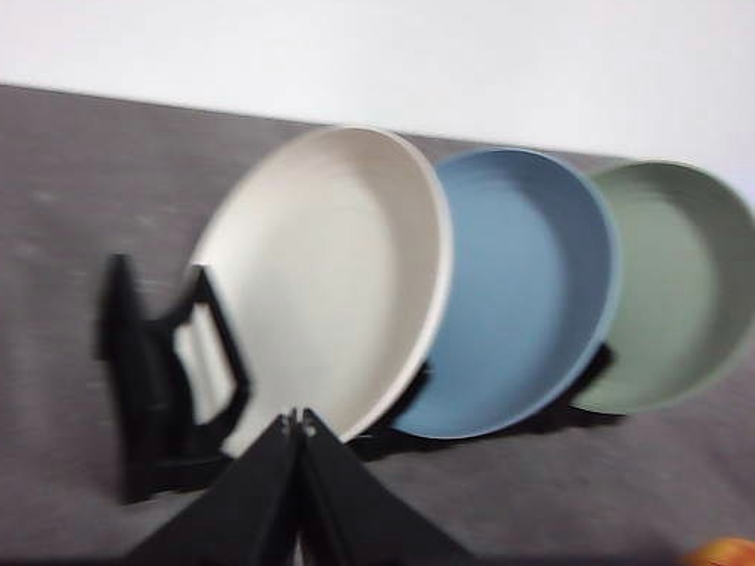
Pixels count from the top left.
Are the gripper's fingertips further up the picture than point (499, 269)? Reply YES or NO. NO
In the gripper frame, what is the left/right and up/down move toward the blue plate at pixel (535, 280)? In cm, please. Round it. right: 15, then down: 7
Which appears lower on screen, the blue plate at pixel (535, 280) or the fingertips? the fingertips
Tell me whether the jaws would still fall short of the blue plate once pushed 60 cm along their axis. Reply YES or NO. NO
